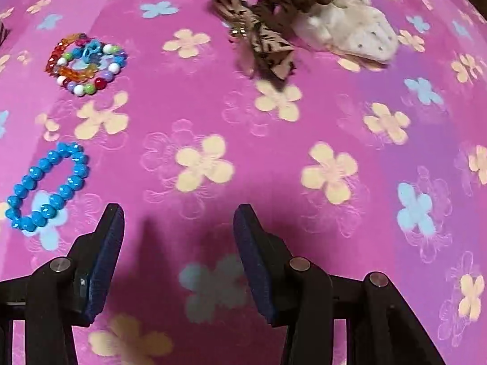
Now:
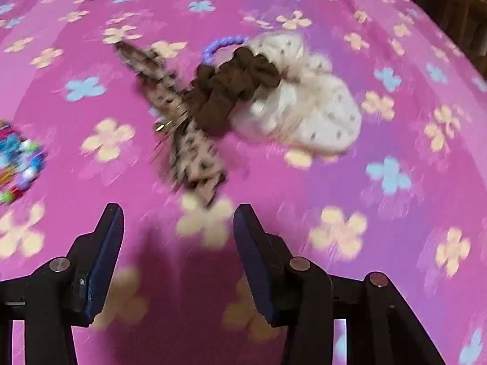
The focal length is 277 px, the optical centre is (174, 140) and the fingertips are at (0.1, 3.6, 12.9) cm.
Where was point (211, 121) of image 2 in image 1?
[278, 26]
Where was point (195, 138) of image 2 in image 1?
[267, 34]
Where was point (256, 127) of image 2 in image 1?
[313, 35]
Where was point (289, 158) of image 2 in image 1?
[342, 64]
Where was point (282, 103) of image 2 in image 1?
[334, 19]
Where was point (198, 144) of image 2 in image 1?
[272, 36]
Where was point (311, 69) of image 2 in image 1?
[354, 1]
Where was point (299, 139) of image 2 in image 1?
[348, 48]
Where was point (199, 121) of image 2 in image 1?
[268, 26]
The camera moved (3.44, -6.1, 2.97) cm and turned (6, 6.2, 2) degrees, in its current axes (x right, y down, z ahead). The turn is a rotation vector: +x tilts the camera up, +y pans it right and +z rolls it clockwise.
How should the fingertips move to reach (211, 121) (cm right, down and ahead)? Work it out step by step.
Same point in image 1: (278, 26)
Lens distortion: too large to triangulate
Depth by eye ≈ 18.5 cm
Right of the camera = (x - centre x) × depth / focal length = (211 - 174) × 18.5 / 277 = 2.5 cm
Down from the camera = (y - centre y) × depth / focal length = (121 - 140) × 18.5 / 277 = -1.3 cm
Offset = (right, down, depth) - fingertips = (2.5, -1.3, 18.5) - (0.1, 3.6, 12.9) = (2.4, -4.9, 5.6) cm
Would closing now pinch that exact spot? no
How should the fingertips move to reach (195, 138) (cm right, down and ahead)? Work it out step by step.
Same point in image 1: (267, 34)
Lens distortion: too large to triangulate
Depth by eye ≈ 17.5 cm
Right of the camera = (x - centre x) × depth / focal length = (195 - 174) × 17.5 / 277 = 1.3 cm
Down from the camera = (y - centre y) × depth / focal length = (138 - 140) × 17.5 / 277 = -0.1 cm
Offset = (right, down, depth) - fingertips = (1.3, -0.1, 17.5) - (0.1, 3.6, 12.9) = (1.2, -3.7, 4.6) cm
Would closing now pinch that exact spot? no
